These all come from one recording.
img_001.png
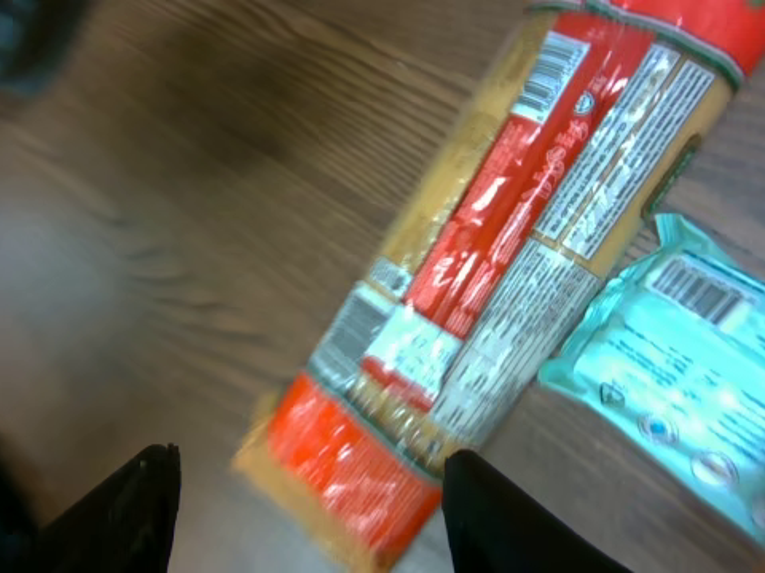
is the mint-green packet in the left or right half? Right.
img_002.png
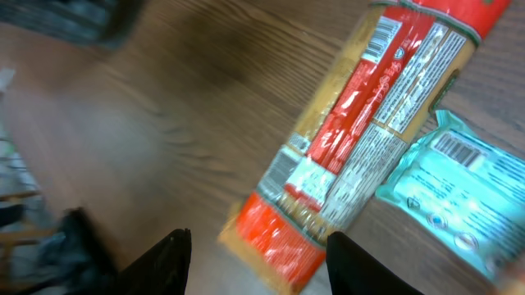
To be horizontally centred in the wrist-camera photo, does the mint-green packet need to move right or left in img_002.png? Left.
